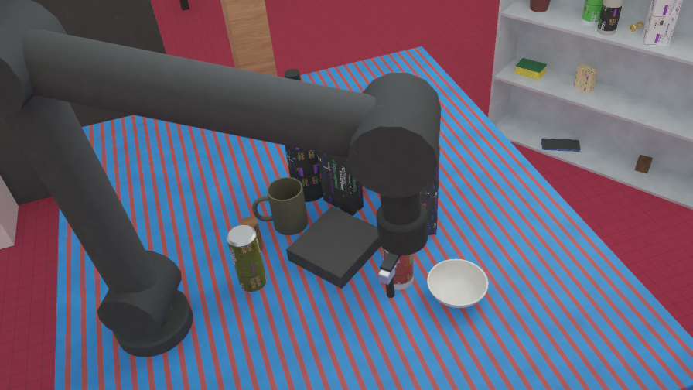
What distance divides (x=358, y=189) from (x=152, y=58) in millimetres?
620

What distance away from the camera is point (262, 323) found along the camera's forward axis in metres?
1.109

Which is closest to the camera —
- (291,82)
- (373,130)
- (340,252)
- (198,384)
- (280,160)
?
(373,130)

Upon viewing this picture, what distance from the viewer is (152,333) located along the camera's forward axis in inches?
40.65

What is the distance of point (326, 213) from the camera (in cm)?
126.2

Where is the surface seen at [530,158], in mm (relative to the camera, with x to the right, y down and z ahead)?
(742, -148, 2474)

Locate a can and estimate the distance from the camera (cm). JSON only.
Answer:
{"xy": [247, 258], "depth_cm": 109.7}

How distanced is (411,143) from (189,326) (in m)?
0.621

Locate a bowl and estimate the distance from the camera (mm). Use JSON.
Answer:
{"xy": [457, 283], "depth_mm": 1139}

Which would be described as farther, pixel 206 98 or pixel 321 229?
pixel 321 229

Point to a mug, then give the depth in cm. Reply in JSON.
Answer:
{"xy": [285, 210], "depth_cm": 122.3}

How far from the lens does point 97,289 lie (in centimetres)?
119.7

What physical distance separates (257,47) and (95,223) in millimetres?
1505

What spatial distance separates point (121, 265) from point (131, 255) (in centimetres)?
2.1

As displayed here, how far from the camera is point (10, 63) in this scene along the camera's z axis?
27.47 inches

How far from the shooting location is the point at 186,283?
119.2 cm

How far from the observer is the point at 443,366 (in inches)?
40.02

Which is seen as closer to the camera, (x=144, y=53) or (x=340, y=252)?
(x=144, y=53)

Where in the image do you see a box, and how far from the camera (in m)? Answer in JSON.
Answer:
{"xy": [335, 247], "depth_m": 1.190}

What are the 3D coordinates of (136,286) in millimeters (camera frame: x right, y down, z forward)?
(-341, 149, 996)

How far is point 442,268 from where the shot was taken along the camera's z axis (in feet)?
3.757
